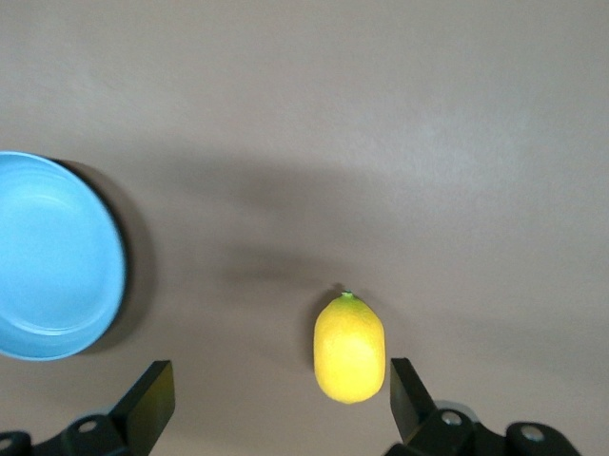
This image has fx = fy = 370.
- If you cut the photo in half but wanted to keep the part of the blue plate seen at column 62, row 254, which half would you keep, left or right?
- left
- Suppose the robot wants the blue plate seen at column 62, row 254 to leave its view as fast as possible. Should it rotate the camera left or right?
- right
